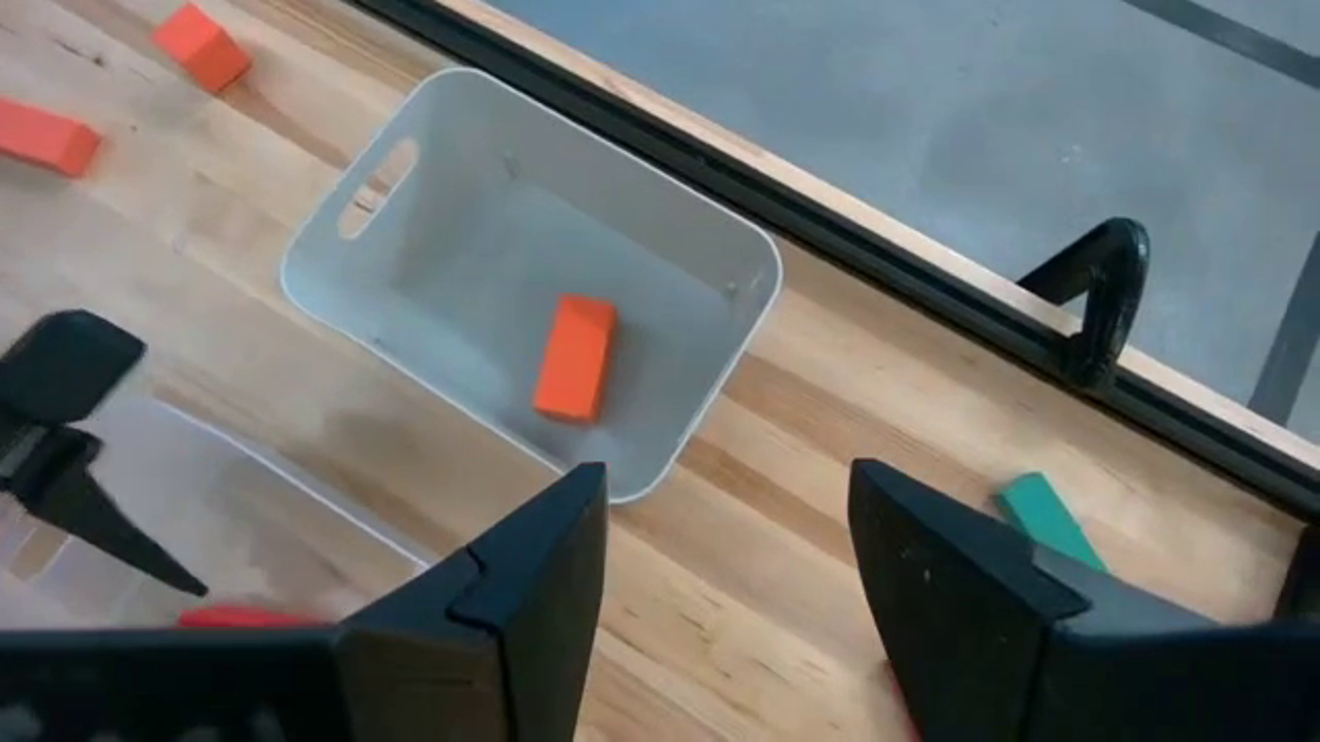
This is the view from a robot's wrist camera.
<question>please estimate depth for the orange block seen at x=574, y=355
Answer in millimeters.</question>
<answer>334</answer>
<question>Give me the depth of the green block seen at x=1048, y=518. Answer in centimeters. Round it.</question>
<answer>33</answer>
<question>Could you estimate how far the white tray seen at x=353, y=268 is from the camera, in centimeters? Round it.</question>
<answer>34</answer>
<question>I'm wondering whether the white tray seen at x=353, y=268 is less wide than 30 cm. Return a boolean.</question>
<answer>true</answer>
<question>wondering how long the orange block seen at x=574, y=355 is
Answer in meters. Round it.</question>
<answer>0.06</answer>
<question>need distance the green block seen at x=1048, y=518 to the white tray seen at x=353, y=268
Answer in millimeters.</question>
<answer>373</answer>
